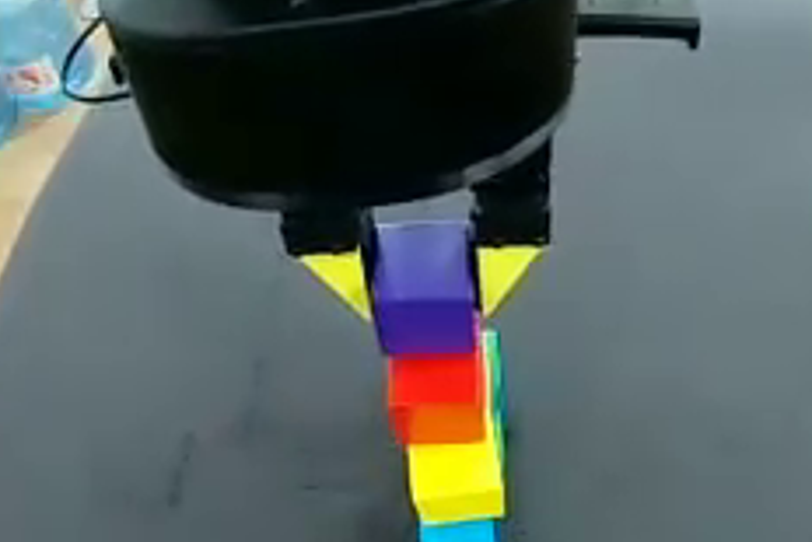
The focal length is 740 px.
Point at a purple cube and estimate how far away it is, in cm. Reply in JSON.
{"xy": [421, 277], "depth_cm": 22.1}
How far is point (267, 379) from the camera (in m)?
0.38
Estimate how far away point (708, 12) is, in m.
0.53
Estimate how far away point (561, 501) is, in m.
0.33
